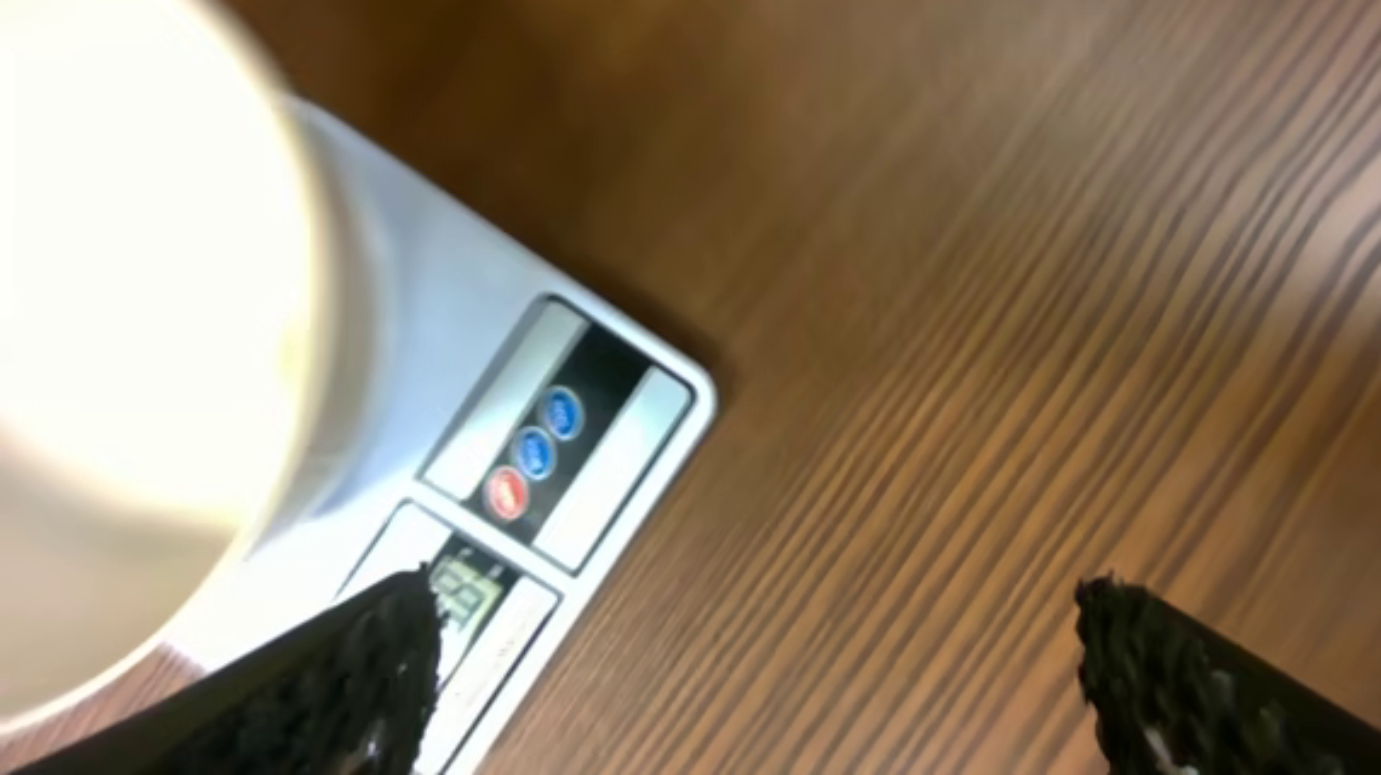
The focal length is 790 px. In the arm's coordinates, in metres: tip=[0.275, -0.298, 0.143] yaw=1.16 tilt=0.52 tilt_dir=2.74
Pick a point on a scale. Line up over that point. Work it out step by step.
Scale: at (541, 410)
Spot straight below the gripper: (775, 480)
Offset right in the image: about -0.068 m
Offset up in the image: about 0.022 m
Image right, in the arm's axes = (cos(yaw), sin(yaw)) = (cos(1.16), sin(1.16)) = (0.399, 0.917)
Image up, in the arm's axes = (-sin(yaw), cos(yaw)) = (-0.917, 0.399)
Move = offset right * image right + offset up * image up = -0.068 * (0.399, 0.917) + 0.022 * (-0.917, 0.399) = (-0.047, -0.054) m
New position = tip + move = (0.275, -0.298) + (-0.047, -0.054) = (0.228, -0.352) m
Distance to move = sqrt((-0.047)^2 + (-0.054)^2) = 0.072 m
Lined up before the move (within 0.02 m)? 0.072 >= 0.02, so no
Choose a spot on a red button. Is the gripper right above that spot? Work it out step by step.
Red button: at (502, 485)
Spot straight below the gripper: (775, 480)
Offset right in the image: about -0.079 m
Offset up in the image: about -0.001 m
Image right, in the arm's axes = (cos(yaw), sin(yaw)) = (cos(1.16), sin(1.16)) = (0.399, 0.917)
Image up, in the arm's axes = (-sin(yaw), cos(yaw)) = (-0.917, 0.399)
Move = offset right * image right + offset up * image up = -0.079 * (0.399, 0.917) + (-0.001) * (-0.917, 0.399) = (-0.031, -0.073) m
New position = tip + move = (0.275, -0.298) + (-0.031, -0.073) = (0.244, -0.371) m
Distance to move = sqrt((-0.031)^2 + (-0.073)^2) = 0.079 m
Lined up (within 0.02 m)? 0.079 >= 0.02, so no
